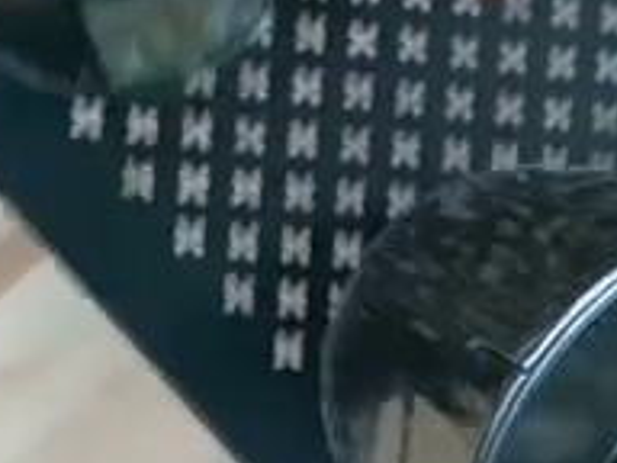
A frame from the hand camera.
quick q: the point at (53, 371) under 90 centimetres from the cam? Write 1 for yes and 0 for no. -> 1
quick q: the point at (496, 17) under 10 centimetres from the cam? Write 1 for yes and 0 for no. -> 0
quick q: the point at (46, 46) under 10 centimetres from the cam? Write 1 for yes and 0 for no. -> 0
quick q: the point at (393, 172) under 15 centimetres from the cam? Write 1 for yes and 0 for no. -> 0
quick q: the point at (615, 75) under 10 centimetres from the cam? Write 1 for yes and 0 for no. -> 0
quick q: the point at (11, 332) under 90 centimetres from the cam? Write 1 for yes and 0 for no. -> 1
